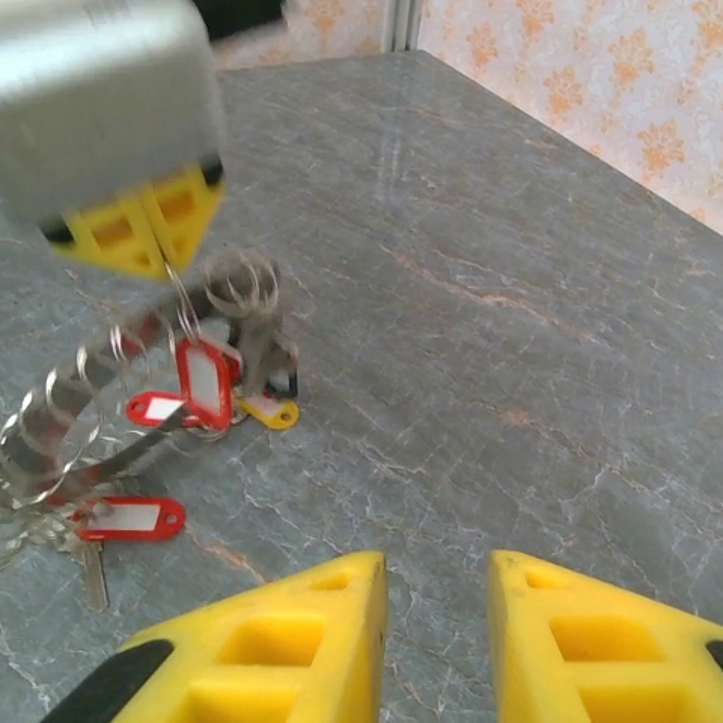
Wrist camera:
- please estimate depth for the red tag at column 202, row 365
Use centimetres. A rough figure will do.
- 22 cm
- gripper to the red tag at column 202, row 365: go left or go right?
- left
